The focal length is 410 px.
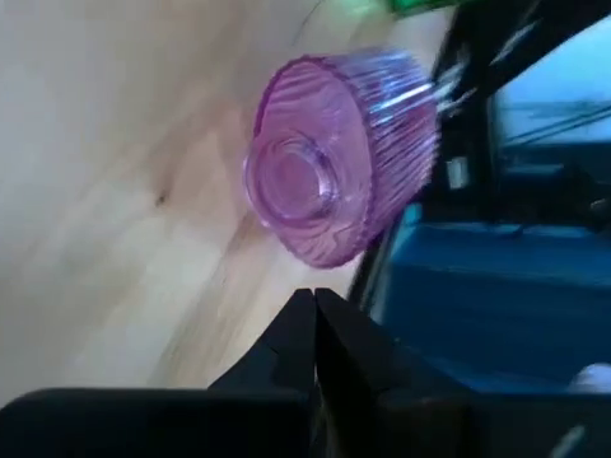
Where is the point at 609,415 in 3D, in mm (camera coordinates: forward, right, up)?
(37, 26, -16)

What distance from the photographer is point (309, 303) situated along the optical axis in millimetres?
94

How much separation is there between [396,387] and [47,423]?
44 mm

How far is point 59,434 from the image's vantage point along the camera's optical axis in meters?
0.03

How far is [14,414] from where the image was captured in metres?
0.03

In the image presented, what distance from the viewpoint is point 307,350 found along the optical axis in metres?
0.07

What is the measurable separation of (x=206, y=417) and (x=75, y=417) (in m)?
0.01

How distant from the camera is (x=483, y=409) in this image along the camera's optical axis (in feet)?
0.12

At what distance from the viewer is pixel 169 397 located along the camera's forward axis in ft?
0.11

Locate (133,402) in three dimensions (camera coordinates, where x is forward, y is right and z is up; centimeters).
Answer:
(3.3, -1.4, -1.5)

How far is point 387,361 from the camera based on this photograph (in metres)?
0.07

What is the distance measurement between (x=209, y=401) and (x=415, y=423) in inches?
1.05

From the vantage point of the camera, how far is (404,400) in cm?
5.5

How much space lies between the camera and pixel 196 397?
3.4 cm

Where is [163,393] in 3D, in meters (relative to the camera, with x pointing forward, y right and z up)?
(0.034, -0.012, -0.014)
